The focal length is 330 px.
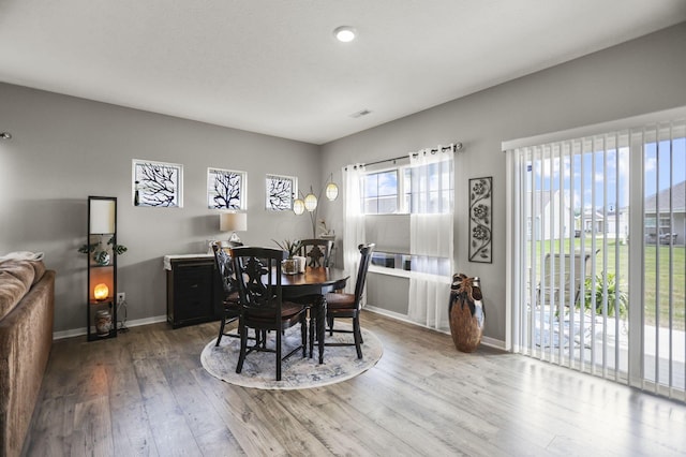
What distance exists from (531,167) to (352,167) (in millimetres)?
2698

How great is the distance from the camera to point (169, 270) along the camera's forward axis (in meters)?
4.26

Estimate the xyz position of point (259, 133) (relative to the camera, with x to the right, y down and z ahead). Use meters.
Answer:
(-1.35, -1.54, 5.38)

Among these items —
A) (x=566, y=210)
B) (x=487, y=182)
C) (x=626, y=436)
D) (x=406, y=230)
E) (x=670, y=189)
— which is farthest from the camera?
(x=406, y=230)

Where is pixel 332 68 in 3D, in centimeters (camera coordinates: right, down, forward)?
(-10, -152, 314)

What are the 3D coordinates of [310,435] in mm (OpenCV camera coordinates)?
(-201, 1268, 2037)

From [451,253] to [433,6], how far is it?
2526 millimetres

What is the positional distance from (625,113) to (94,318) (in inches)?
222

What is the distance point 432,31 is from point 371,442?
290 cm

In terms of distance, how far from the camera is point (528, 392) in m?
2.56

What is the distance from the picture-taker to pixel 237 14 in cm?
235

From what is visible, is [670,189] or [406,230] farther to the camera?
[406,230]

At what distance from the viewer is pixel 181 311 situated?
4.16 m

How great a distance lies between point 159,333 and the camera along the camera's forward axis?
395 cm

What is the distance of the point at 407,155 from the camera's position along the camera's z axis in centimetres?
452

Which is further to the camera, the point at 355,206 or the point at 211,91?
the point at 355,206

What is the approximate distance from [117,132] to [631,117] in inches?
209

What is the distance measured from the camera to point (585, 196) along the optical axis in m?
2.85

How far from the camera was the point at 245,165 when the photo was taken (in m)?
5.22

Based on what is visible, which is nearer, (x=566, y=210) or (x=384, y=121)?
(x=566, y=210)

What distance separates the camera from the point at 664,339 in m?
2.51

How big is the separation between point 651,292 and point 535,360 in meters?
1.12

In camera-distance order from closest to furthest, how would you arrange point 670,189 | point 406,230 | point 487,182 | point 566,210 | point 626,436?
point 626,436
point 670,189
point 566,210
point 487,182
point 406,230
